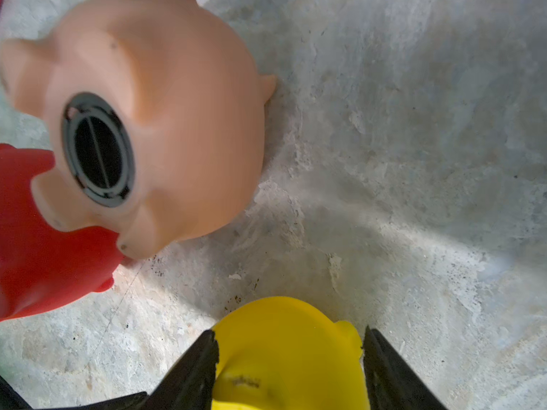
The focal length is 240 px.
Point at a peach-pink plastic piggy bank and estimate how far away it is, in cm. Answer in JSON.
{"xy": [141, 82], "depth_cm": 8.0}
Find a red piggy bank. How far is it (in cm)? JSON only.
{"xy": [18, 268], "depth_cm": 14.8}
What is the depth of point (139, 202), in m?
0.095
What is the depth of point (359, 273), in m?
0.158
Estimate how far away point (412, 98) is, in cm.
14.2
